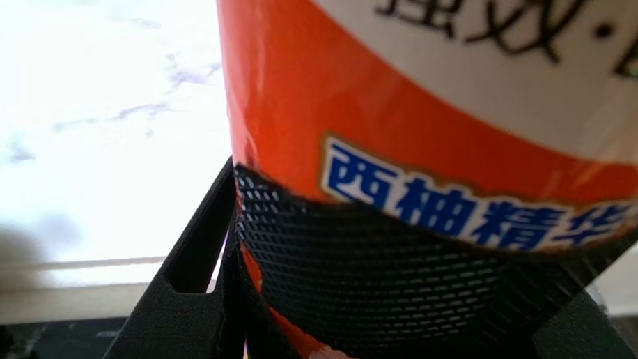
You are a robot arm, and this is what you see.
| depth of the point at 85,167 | 50.9 centimeters |
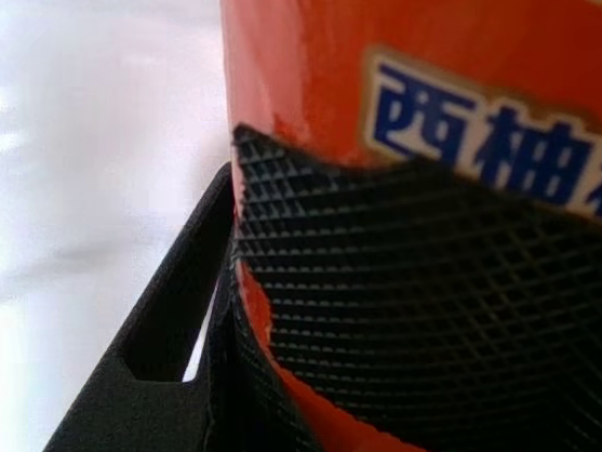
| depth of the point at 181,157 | 47.7 centimeters |
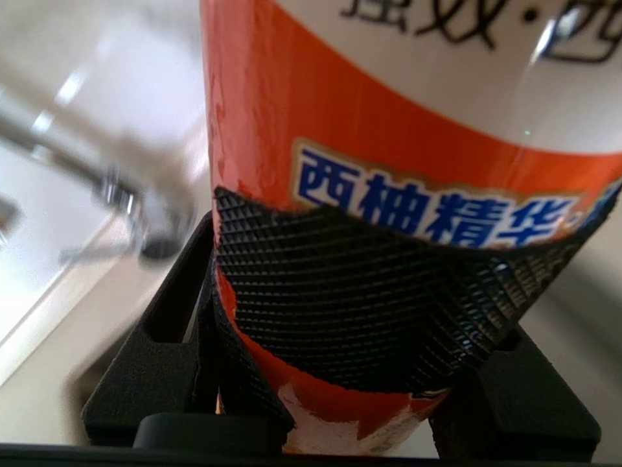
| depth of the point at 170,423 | 6.5 centimeters |
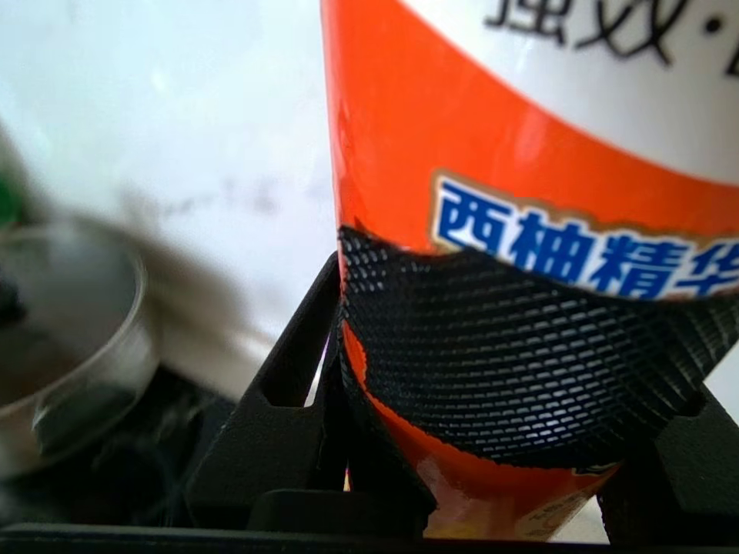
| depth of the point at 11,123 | 56.2 centimeters |
